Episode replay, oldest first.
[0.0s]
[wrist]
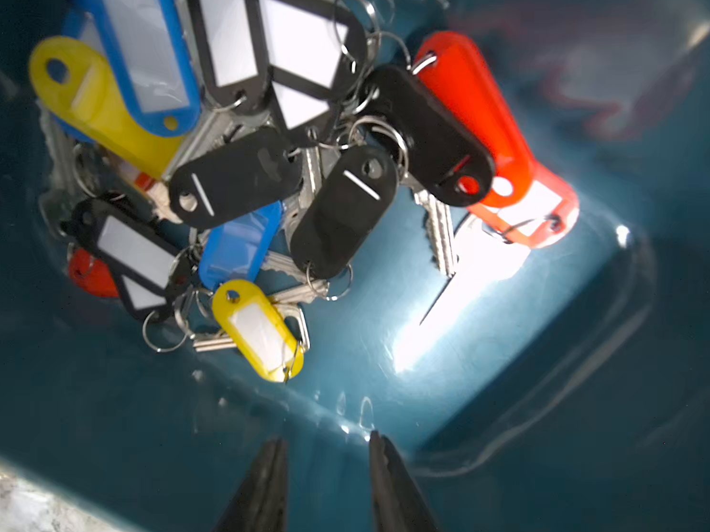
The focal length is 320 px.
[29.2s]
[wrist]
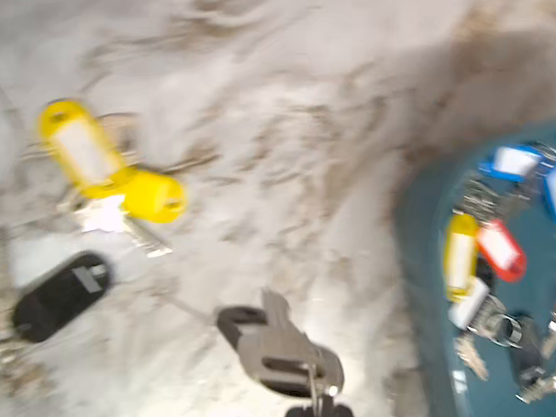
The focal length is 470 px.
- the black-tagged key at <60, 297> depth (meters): 0.22
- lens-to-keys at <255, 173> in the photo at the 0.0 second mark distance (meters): 0.11
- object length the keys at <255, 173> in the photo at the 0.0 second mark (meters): 0.04
